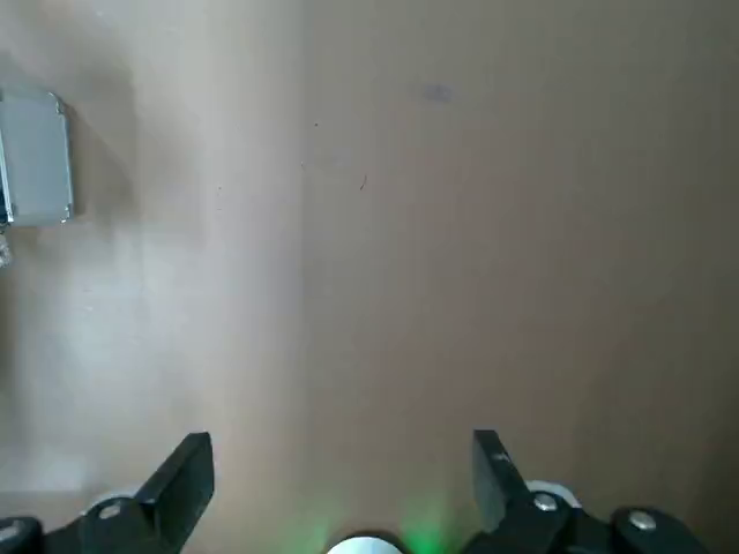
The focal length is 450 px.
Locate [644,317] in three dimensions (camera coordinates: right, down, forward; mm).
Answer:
(401, 57, 650)

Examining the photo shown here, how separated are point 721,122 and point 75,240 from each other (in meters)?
0.892

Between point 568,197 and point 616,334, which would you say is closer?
point 568,197

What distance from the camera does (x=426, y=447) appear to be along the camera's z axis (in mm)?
688

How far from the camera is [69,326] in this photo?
639 millimetres

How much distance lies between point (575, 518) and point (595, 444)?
703 mm

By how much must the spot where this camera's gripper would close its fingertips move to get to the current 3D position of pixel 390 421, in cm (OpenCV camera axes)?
(3.9, 16.3, 52.2)

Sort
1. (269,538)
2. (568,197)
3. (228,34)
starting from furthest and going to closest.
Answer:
(269,538)
(568,197)
(228,34)

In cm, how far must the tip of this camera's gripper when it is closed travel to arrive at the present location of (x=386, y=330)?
49.4

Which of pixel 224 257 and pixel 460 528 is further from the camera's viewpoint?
pixel 460 528

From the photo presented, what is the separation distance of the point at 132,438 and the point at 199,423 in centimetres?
10.7

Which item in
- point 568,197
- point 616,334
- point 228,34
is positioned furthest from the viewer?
point 616,334

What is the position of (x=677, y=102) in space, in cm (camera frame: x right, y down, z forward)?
(40.6, -23.5, 58.8)

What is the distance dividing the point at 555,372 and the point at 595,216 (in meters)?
0.234

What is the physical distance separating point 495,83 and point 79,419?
76.9 cm

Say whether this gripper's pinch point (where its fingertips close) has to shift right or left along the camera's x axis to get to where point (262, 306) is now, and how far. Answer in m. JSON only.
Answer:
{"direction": "left", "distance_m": 0.146}

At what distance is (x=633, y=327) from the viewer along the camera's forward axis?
65.3cm

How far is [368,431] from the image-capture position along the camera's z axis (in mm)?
681

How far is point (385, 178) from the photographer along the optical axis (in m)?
0.603

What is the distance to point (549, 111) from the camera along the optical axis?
588mm

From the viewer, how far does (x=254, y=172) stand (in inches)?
23.58

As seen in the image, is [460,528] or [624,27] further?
[460,528]

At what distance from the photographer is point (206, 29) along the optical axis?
562 millimetres

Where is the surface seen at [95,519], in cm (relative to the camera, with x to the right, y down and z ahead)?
(-5.8, 5.1, 9.4)

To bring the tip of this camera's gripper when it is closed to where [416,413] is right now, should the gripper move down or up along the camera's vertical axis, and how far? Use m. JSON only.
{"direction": "down", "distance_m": 0.150}

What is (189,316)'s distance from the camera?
0.639 metres
